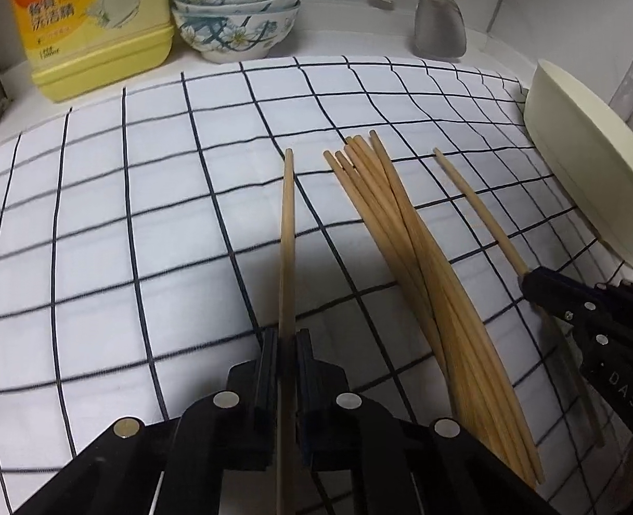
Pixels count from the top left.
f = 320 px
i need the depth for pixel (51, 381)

Approximately 0.097 meters

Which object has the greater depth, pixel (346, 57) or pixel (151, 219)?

Pixel (346, 57)

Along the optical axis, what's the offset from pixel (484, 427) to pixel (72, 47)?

Approximately 0.041 meters

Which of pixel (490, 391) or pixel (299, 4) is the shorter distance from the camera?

Pixel (490, 391)

